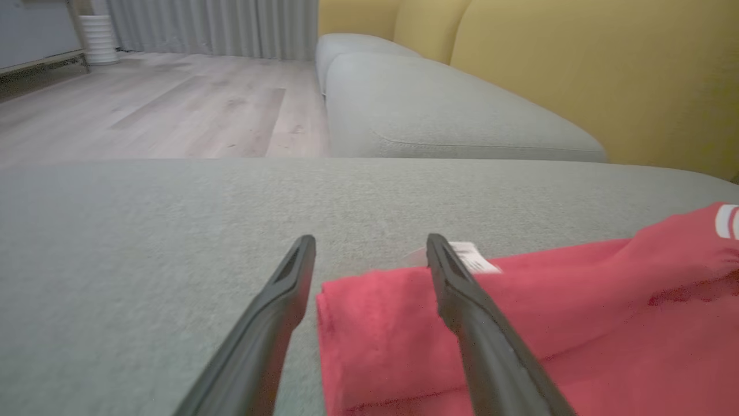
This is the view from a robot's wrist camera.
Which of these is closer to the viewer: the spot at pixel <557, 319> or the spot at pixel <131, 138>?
the spot at pixel <557, 319>
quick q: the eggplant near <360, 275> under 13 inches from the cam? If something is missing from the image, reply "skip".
skip
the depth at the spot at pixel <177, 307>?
approximately 6 inches
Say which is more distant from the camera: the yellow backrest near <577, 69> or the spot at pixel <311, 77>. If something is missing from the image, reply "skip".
the spot at pixel <311, 77>
